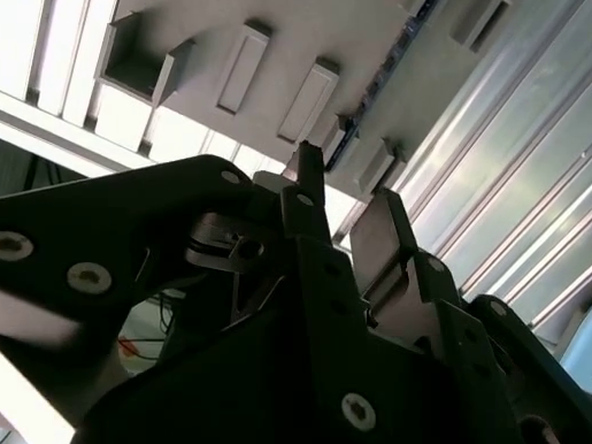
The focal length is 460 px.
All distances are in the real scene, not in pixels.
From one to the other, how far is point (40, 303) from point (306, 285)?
0.044 meters

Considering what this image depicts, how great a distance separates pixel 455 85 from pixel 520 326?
205 mm

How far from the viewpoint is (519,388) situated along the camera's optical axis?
105mm

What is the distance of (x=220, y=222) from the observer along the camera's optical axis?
0.106 m

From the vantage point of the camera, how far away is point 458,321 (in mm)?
100

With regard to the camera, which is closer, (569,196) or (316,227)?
(316,227)

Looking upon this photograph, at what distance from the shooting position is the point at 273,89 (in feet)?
0.954

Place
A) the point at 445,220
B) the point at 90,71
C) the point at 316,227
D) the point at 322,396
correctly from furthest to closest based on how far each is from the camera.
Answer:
the point at 445,220 > the point at 90,71 > the point at 316,227 > the point at 322,396

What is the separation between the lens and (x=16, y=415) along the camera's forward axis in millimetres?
69

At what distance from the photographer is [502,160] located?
1.036 feet

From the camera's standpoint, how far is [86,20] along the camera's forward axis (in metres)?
0.284

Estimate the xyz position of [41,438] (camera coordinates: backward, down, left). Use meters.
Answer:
(-0.067, 0.032, 0.037)

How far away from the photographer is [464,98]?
0.294 meters

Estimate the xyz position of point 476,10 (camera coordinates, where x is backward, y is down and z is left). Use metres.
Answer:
(-0.251, -0.119, -0.101)

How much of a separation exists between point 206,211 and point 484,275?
32.1cm

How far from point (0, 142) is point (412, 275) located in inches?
53.20

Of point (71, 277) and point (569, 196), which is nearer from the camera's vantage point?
point (71, 277)

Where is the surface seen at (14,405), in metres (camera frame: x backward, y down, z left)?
(-0.068, 0.027, 0.042)

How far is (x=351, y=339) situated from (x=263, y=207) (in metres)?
0.048

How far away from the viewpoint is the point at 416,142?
0.306 meters

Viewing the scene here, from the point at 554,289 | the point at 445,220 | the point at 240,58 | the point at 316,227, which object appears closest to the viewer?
the point at 316,227

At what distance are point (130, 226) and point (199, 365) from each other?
0.102 feet

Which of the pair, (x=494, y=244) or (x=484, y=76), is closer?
(x=484, y=76)
